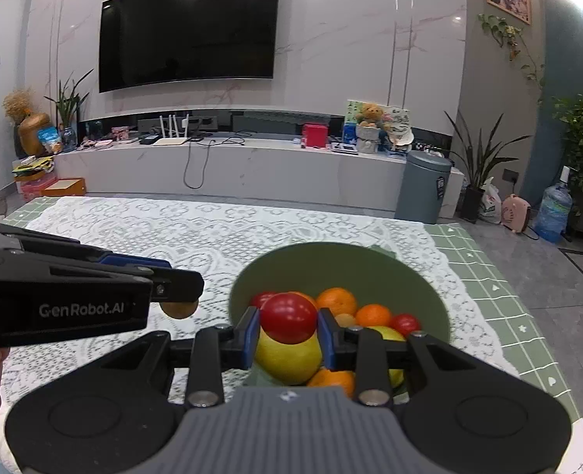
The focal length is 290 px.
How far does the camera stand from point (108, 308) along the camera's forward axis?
79 mm

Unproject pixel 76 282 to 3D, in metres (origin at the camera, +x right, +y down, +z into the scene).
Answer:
(-0.064, 0.013, 0.069)

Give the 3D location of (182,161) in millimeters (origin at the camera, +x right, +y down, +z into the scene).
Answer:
(-631, -441, 1568)

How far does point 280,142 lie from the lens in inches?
65.64

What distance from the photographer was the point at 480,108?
1514mm

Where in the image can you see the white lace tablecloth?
(158, 232)

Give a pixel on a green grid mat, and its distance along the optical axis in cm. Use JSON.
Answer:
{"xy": [500, 295], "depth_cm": 37.5}

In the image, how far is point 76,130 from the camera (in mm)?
1667

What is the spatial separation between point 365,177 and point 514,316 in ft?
4.325

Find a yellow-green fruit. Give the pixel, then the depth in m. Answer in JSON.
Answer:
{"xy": [290, 359], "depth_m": 0.220}

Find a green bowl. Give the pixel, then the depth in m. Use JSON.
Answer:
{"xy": [333, 264], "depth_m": 0.322}

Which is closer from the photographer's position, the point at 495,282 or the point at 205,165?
the point at 495,282

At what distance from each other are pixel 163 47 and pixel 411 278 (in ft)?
6.067

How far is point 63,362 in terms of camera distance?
0.221m

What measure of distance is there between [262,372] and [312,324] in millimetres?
63

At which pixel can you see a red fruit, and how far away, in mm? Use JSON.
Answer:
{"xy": [289, 318], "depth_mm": 134}

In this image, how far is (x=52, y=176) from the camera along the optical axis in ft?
5.173

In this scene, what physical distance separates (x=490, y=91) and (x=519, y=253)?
108.9 centimetres

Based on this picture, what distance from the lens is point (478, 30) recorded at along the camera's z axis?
1.262 metres

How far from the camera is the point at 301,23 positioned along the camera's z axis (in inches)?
54.34

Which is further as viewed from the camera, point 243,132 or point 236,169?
point 243,132

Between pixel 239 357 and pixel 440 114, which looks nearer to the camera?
pixel 239 357
